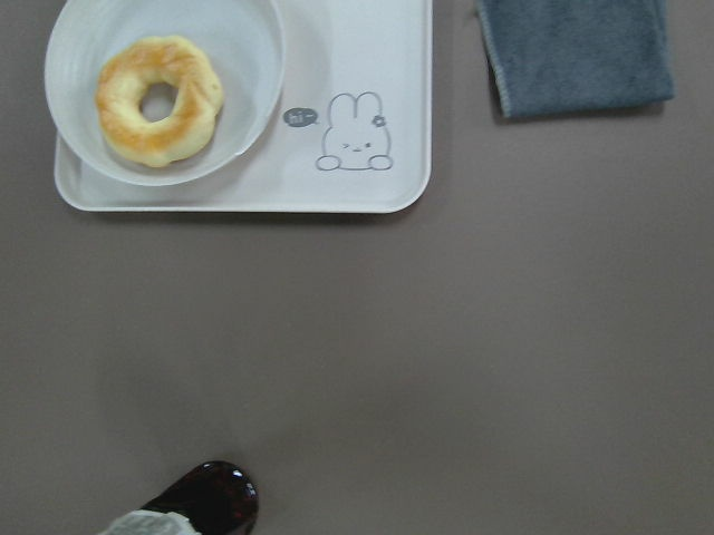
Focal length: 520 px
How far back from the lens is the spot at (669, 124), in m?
0.38 m

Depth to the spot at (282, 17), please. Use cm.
42 cm

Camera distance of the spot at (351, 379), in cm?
39 cm

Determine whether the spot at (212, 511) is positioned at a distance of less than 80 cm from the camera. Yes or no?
yes

